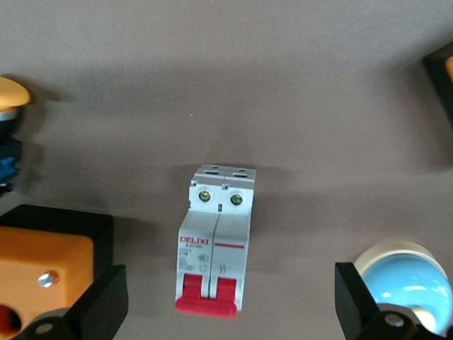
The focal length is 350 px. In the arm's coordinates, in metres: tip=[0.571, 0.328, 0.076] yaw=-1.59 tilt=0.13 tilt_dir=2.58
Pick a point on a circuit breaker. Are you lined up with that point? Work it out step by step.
Circuit breaker: at (216, 239)
Going straight down, the gripper lands at: (234, 252)
Offset right in the image ≈ -0.009 m
Offset up in the image ≈ 0.007 m
Image right, in the arm's axes = (cos(yaw), sin(yaw)) = (cos(-1.59), sin(-1.59)) = (-0.019, -1.000)
Image up, in the arm's axes = (-sin(yaw), cos(yaw)) = (1.000, -0.019)
Move = offset right × image right + offset up × image up = -0.009 × (-0.019, -1.000) + 0.007 × (1.000, -0.019) = (0.007, 0.009) m
Target = tip + move = (0.571, 0.328) + (0.007, 0.009) = (0.578, 0.337) m
Length of the move = √(0.007² + 0.009²) = 0.011 m
Lined up (within 0.02 m)? 0.011 < 0.02, so yes
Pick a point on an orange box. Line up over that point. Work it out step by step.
Orange box: at (25, 272)
Going straight down, the gripper lands at: (234, 252)
Offset right in the image ≈ -0.113 m
Offset up in the image ≈ -0.014 m
Image right, in the arm's axes = (cos(yaw), sin(yaw)) = (cos(-1.59), sin(-1.59)) = (-0.019, -1.000)
Image up, in the arm's axes = (-sin(yaw), cos(yaw)) = (1.000, -0.019)
Move = offset right × image right + offset up × image up = -0.113 × (-0.019, -1.000) + (-0.014) × (1.000, -0.019) = (-0.012, 0.113) m
Target = tip + move = (0.571, 0.328) + (-0.012, 0.113) = (0.559, 0.441) m
Length of the move = √((-0.012)² + 0.113²) = 0.114 m
Lined up to begin with (within 0.02 m)? 0.114 ≥ 0.02, so no
